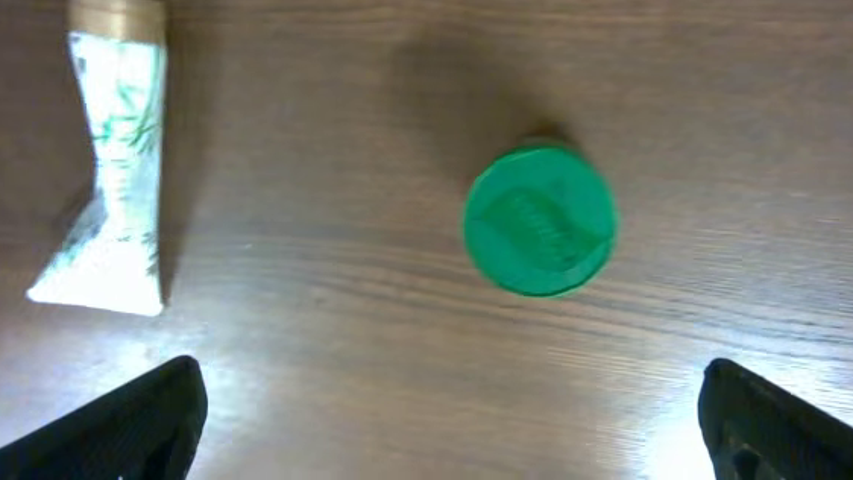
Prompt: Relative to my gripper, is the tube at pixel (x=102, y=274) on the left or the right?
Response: Left, as far as I can tell.

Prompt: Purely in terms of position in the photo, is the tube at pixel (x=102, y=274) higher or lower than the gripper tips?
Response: In the photo, the tube at pixel (x=102, y=274) appears higher than the gripper tips.

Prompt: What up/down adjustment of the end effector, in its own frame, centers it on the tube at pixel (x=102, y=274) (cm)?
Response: Go 9.7 cm down.

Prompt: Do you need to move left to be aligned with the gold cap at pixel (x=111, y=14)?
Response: yes

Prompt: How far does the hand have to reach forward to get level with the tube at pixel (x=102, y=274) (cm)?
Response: About 19.0 cm, forward only.

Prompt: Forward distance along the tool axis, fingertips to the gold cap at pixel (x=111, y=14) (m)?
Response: Looks like 0.212 m.

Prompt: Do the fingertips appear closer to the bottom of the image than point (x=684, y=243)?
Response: Yes.

